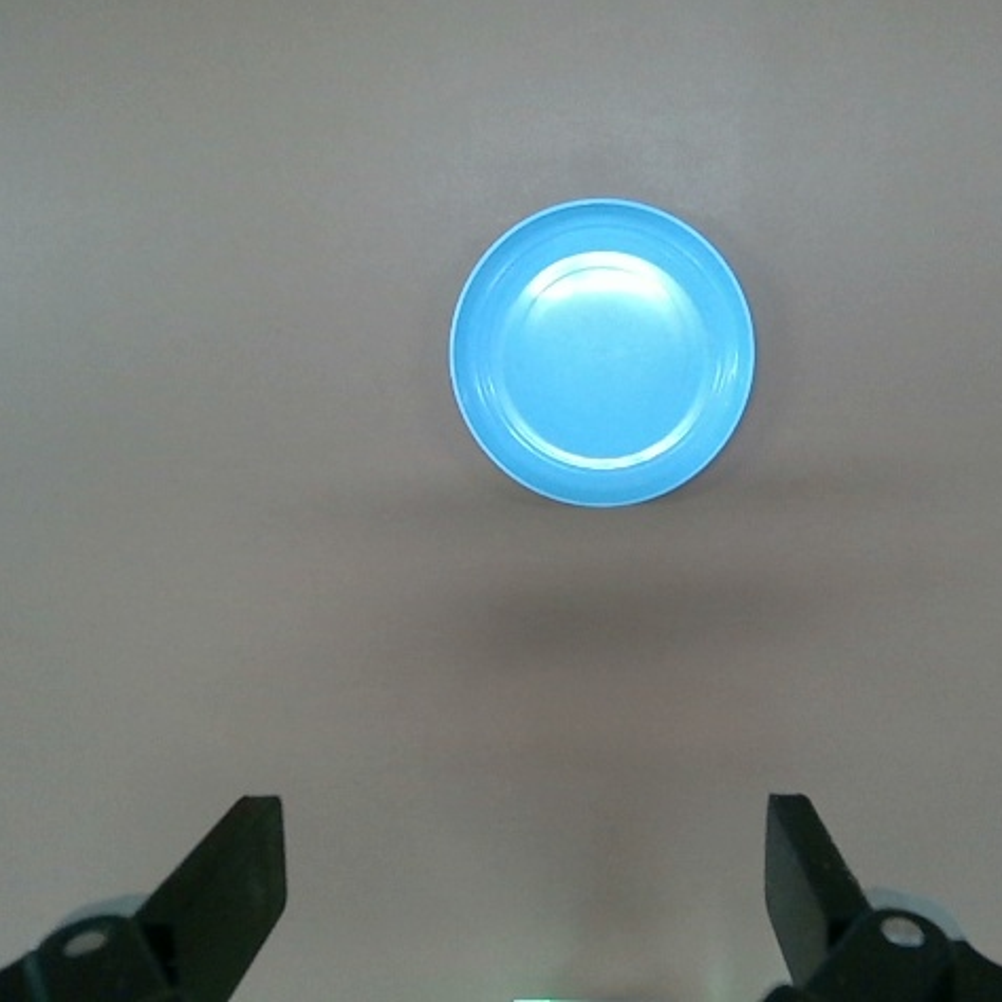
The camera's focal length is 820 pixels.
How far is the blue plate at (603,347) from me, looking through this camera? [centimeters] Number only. 54.5
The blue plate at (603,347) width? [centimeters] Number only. 19.6
